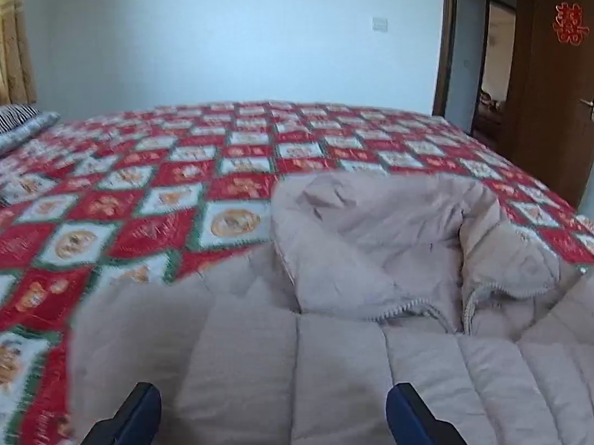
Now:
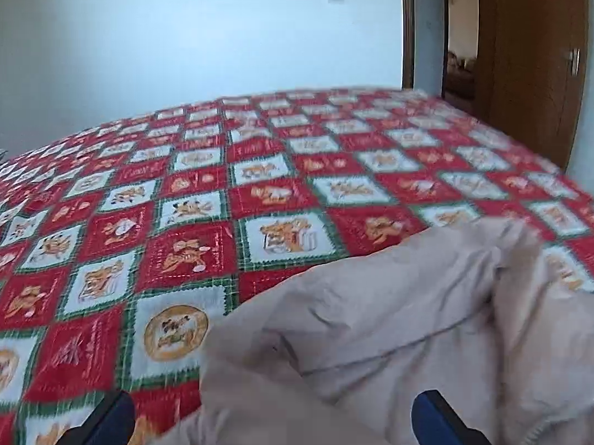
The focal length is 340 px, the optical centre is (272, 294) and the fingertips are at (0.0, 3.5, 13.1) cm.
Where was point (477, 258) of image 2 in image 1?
[448, 204]
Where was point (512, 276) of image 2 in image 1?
[474, 219]
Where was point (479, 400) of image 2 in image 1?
[444, 277]
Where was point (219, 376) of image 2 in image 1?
[276, 206]
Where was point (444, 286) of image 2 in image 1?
[423, 214]
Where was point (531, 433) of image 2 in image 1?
[480, 295]
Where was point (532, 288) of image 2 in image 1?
[485, 222]
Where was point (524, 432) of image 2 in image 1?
[473, 291]
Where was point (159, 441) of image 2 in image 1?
[226, 261]
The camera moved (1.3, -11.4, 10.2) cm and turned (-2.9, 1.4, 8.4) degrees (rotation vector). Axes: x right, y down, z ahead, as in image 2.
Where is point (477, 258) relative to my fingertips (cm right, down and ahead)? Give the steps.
In image 1: (448, 204)
Lens distortion: too large to triangulate
Depth ≈ 21.5 cm
Right of the camera ≈ 15.0 cm
Down from the camera ≈ -2.6 cm
Offset = (right, down, depth) - fingertips = (15.0, -2.6, 21.5) - (0.0, 3.5, 13.1) = (15.0, -6.1, 8.4) cm
Between the fingers? no
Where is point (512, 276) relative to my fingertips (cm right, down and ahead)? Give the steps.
In image 1: (474, 219)
Lens distortion: too large to triangulate
Depth ≈ 20.5 cm
Right of the camera ≈ 17.8 cm
Down from the camera ≈ -1.3 cm
Offset = (right, down, depth) - fingertips = (17.8, -1.3, 20.5) - (0.0, 3.5, 13.1) = (17.8, -4.8, 7.4) cm
Between the fingers? no
